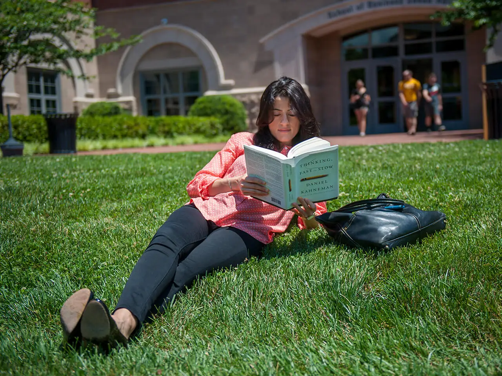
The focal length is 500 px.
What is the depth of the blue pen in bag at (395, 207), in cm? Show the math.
Opposite edges: (384, 208), (404, 207)
Actual span ≈ 13.6 cm
Apparent span = √((404 − 384)² + (208 − 207)²) = 20 px
Depth = focal length × actual span / apparent span = 500 × 13.6 / 20 = 340.0 cm
